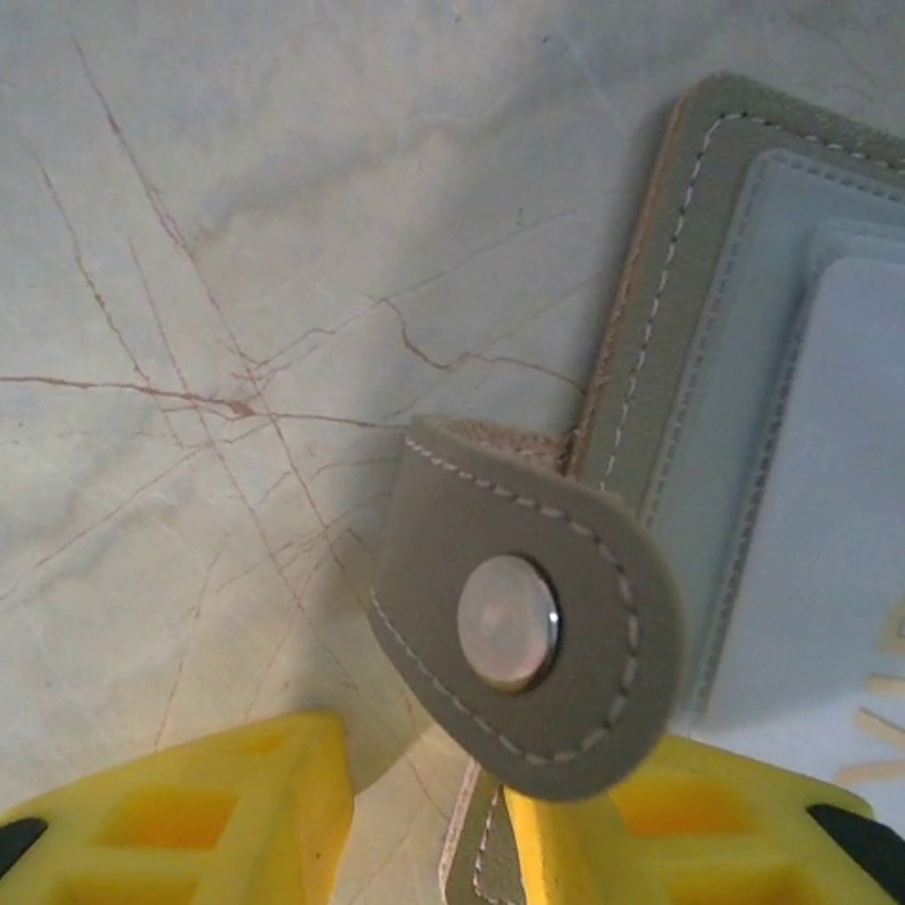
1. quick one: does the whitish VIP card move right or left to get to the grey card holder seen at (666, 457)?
left
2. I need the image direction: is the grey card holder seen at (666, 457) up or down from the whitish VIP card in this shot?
up
